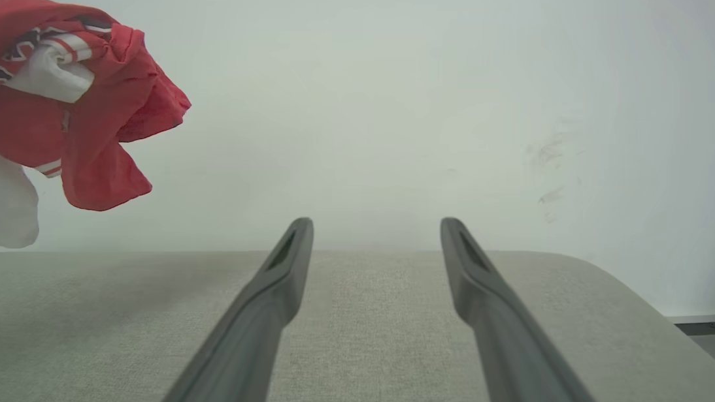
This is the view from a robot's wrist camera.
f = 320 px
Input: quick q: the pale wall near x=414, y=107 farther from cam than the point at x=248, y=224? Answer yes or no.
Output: no
